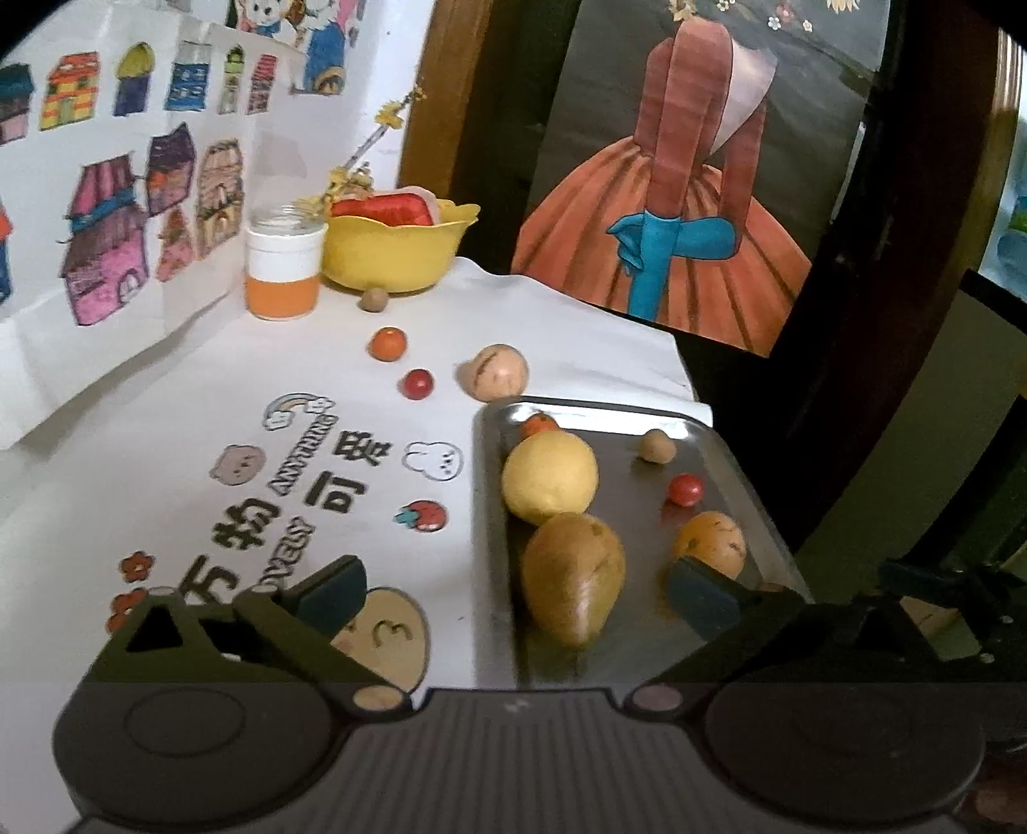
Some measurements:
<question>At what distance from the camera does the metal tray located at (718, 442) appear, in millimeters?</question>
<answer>383 mm</answer>
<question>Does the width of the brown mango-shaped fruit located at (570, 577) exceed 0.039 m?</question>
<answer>yes</answer>
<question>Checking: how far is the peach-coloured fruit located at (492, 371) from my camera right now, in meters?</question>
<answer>0.371 m</answer>
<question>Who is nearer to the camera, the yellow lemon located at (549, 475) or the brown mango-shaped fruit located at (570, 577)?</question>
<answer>the brown mango-shaped fruit</answer>
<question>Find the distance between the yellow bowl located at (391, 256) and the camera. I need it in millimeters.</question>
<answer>458 mm</answer>
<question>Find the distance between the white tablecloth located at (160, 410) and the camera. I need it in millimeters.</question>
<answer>282 mm</answer>
